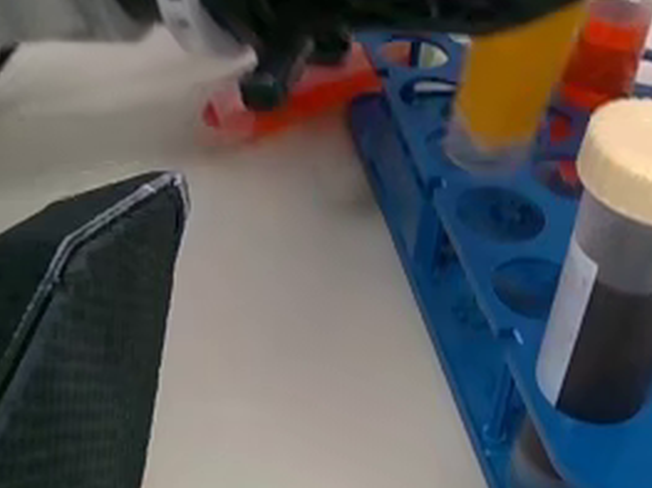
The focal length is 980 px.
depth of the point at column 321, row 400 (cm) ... 28.9
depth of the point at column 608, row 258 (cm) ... 20.6
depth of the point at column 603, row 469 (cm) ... 22.2
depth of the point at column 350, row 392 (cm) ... 29.1
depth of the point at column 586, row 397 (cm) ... 22.8
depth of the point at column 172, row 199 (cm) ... 9.7
